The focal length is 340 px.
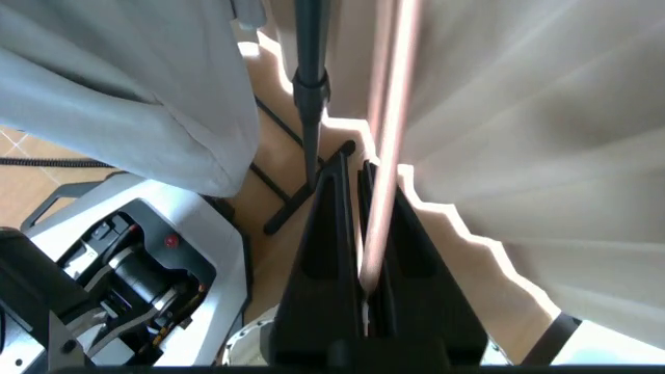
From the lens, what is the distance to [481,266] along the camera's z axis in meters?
1.027

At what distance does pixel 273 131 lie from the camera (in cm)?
103.3

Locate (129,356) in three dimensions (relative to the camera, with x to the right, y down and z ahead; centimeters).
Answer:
(-45.2, 37.7, 74.8)

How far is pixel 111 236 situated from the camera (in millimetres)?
758

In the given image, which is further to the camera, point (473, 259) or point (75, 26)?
point (473, 259)

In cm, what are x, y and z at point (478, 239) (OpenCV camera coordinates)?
(45.2, 15.6, 103.3)

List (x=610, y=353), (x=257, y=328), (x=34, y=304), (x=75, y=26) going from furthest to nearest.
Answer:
(x=610, y=353), (x=257, y=328), (x=34, y=304), (x=75, y=26)

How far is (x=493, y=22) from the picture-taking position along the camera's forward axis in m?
0.432

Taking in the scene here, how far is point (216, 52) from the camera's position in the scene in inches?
19.27

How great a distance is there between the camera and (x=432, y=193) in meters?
1.033

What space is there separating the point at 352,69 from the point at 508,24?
0.374m

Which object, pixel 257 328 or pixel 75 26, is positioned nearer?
pixel 75 26

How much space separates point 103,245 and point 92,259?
0.041 metres

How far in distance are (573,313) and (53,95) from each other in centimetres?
121.7

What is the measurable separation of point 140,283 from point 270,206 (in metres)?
0.393

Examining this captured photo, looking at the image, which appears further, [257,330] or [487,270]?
[487,270]

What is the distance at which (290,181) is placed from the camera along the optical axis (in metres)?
1.027

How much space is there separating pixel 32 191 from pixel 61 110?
987 mm

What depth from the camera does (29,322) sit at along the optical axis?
31.7 cm

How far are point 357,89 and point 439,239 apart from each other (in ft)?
1.710

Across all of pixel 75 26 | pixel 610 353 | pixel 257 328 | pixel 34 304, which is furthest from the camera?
pixel 610 353

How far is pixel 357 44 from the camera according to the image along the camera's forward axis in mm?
653

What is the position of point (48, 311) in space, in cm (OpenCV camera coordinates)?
(-29.2, 12.7, 34.5)
